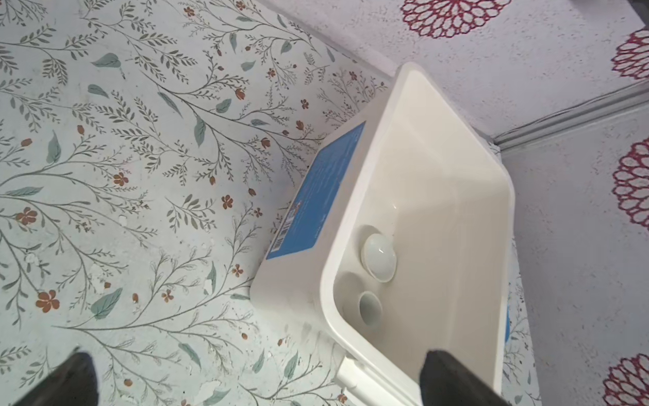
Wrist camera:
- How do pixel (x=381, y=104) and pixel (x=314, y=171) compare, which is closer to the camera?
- Pixel (x=381, y=104).
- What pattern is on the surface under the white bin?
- Leafy vines with small flowers
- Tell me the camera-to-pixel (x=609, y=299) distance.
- 79.5 centimetres.
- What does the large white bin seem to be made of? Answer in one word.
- Plastic
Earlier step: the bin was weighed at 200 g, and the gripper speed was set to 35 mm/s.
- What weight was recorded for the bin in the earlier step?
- 200 g
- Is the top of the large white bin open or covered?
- The top of the bin is open.
